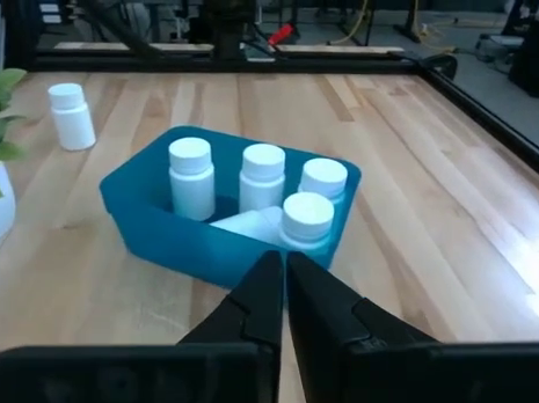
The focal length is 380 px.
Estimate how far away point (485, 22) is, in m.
4.54
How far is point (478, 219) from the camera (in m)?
0.38
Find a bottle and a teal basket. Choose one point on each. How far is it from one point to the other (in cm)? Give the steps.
Bottle: at (190, 151), depth ≈ 31.9 cm
Teal basket: at (192, 248), depth ≈ 27.7 cm
Offset in the image plane ≈ 7.8 cm
Depth offset = 31.9 − 27.7 = 4.2 cm
Distance = √(offset in the image plane² + depth offset²) = √(7.8² + 4.2²) = 8.9 cm
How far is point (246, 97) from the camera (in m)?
0.60
